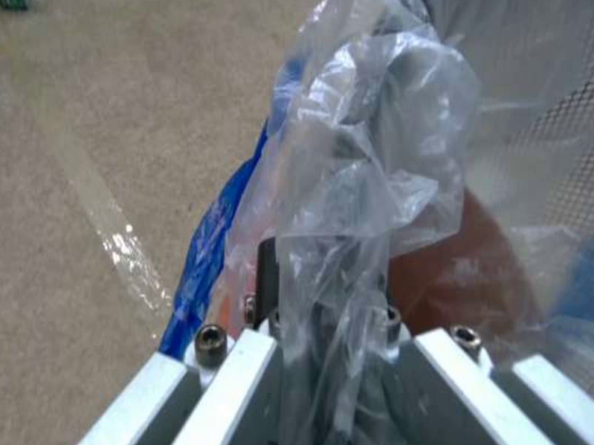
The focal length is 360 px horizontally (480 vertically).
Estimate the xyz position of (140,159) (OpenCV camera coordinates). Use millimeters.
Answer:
(-255, -77, 582)

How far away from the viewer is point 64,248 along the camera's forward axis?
0.471 m

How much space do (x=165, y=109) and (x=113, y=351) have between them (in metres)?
0.362

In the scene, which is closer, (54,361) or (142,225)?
(54,361)

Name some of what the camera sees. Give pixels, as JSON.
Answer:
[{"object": "crinkly clear bag", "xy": [366, 151]}]

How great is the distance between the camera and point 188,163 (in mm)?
599

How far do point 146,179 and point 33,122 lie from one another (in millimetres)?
209

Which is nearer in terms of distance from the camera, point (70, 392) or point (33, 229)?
point (70, 392)

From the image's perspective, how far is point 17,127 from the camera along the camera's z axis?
1.839ft

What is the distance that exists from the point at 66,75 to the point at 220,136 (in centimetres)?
30.1

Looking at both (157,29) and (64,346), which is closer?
(64,346)

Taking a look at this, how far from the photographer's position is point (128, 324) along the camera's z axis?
43.9 centimetres

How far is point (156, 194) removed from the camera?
1.814ft

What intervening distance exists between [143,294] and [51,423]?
145 millimetres

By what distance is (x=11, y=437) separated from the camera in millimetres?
350

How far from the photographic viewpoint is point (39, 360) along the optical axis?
39.4 cm

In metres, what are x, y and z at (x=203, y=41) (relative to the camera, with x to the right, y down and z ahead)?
(-0.207, -0.302, 0.803)

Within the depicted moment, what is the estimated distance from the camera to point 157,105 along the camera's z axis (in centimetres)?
66.1
